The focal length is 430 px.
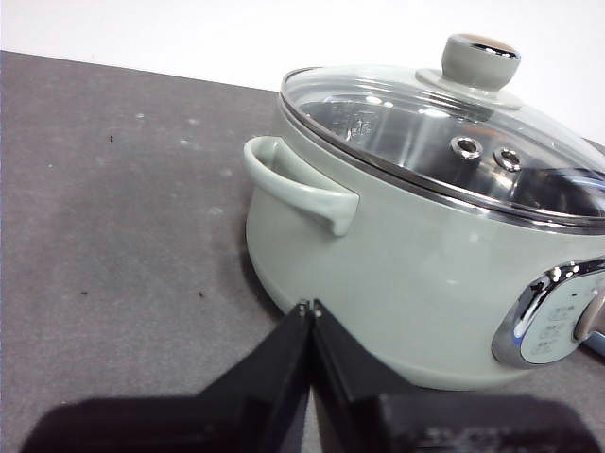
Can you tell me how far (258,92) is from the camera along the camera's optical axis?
0.741 m

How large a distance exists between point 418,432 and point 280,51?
77.8cm

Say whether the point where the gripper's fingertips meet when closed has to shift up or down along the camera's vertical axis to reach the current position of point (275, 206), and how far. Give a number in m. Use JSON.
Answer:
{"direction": "up", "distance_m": 0.040}

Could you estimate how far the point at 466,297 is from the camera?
0.219 m

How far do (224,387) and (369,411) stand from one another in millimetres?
33

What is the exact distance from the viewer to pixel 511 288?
0.710 feet

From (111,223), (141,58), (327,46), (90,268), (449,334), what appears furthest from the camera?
(327,46)

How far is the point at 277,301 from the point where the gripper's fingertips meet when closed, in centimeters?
15.6

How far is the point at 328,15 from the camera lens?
742 millimetres

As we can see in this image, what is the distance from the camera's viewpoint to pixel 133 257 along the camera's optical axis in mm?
321

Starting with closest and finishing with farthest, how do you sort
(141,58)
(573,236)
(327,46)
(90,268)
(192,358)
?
(573,236) → (192,358) → (90,268) → (141,58) → (327,46)

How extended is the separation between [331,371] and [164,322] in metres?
0.215

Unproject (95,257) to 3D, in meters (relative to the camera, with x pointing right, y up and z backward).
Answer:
(-0.154, -0.022, -0.312)

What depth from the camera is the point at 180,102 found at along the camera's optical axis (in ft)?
2.014

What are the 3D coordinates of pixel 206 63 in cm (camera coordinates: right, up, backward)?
(-17.4, 27.7, -72.8)

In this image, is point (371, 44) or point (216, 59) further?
point (371, 44)

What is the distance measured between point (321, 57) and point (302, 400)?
757mm

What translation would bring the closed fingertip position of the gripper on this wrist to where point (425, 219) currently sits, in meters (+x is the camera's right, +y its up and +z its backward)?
(0.056, 0.031, -0.073)

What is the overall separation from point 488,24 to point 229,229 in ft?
2.397

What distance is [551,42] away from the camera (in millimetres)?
893

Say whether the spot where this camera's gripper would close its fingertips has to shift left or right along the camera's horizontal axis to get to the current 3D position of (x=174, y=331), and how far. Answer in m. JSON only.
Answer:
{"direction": "left", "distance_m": 0.085}

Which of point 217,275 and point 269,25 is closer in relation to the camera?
point 217,275

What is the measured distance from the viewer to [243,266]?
0.340 m

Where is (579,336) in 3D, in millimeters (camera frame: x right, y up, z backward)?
(153, -62, -244)

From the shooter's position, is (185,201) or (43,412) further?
(185,201)

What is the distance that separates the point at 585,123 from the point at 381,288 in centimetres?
106.9

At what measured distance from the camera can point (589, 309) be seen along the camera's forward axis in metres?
0.236
